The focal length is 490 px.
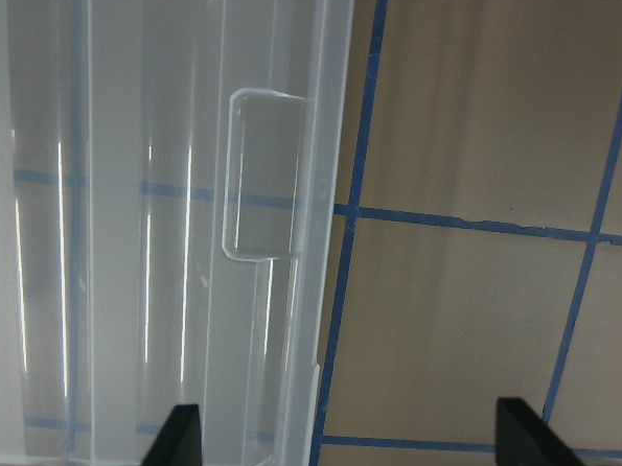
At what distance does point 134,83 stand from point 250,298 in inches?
8.36

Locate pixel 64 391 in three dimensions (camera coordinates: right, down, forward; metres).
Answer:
(-0.235, 0.151, 0.460)

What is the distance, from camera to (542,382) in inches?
19.81

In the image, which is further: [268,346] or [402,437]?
[402,437]

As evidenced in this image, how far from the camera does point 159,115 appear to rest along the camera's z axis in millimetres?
410

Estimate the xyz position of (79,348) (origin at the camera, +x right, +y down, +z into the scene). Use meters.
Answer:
(-0.216, 0.108, 0.452)

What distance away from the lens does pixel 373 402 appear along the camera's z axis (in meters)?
0.49

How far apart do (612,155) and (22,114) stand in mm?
521

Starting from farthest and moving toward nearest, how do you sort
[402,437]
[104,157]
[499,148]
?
[402,437] > [499,148] > [104,157]

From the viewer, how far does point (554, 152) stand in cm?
44.7

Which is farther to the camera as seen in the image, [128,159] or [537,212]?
[537,212]

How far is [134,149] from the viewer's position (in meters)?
0.41

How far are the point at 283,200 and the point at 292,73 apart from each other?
0.354 feet

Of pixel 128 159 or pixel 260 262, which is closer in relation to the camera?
pixel 128 159

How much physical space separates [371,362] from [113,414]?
0.844ft

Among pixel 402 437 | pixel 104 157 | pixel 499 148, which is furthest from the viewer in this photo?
pixel 402 437

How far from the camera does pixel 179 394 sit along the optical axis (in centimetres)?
47.2

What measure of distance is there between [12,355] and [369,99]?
40.1 cm

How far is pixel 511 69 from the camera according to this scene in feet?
1.40

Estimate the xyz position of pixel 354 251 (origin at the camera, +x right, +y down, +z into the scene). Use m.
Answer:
(0.041, 0.017, 0.453)

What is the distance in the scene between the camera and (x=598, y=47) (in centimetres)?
42.8

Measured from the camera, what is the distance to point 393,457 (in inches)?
20.04

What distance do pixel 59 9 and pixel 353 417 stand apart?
0.45m
